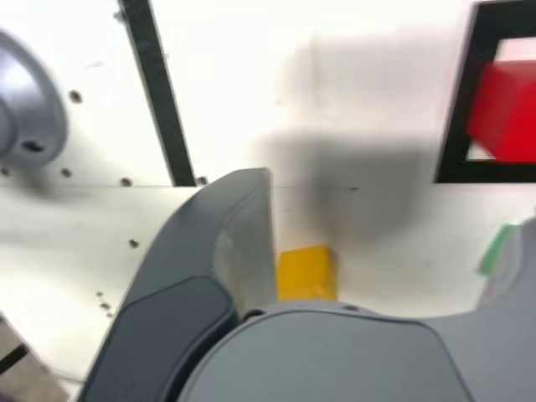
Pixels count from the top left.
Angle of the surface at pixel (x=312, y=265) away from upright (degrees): 4 deg
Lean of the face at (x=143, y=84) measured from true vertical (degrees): 90 deg
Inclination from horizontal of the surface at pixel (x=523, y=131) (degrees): 10 deg
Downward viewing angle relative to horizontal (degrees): 55 deg
